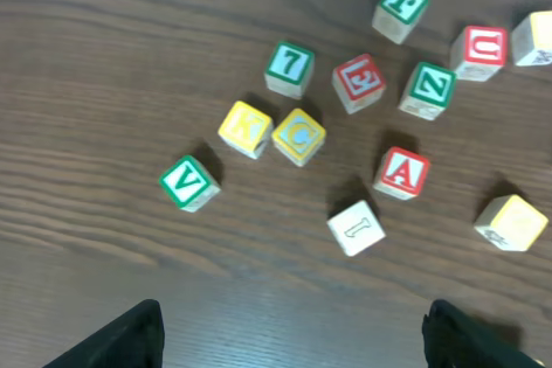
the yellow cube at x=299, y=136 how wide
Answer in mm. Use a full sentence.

The estimated width of the yellow cube at x=299, y=136 is 33 millimeters.

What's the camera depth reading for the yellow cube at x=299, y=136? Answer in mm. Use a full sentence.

Along the camera's viewing axis, the yellow cube at x=299, y=136 is 279 millimeters out.

